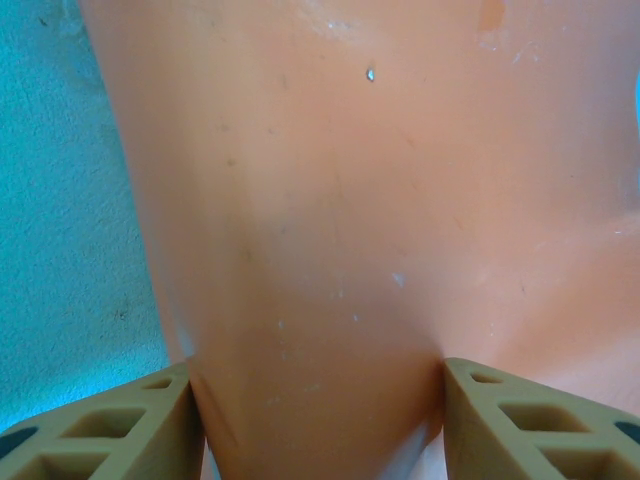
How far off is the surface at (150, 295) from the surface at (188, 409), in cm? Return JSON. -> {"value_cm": 4.8}
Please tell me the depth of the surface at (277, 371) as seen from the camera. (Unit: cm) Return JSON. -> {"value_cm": 6.9}
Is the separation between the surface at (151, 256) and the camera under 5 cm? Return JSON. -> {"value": false}
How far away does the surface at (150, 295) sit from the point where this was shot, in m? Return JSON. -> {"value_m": 0.118}
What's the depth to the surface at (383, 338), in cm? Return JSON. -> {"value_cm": 8.0}
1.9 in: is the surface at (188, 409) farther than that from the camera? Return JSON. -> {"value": true}
